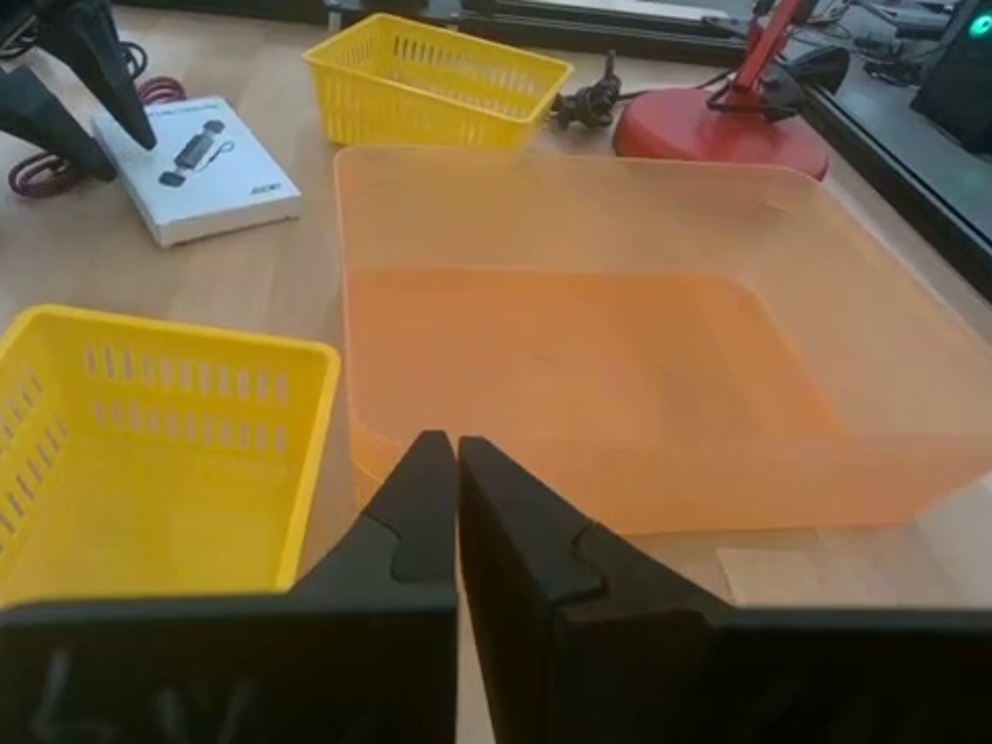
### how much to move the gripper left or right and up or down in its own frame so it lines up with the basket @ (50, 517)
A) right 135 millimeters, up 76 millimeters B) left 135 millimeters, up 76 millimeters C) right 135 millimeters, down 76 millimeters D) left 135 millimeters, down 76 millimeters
D)

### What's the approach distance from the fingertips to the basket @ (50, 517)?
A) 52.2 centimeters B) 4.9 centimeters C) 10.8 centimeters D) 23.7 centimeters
C)

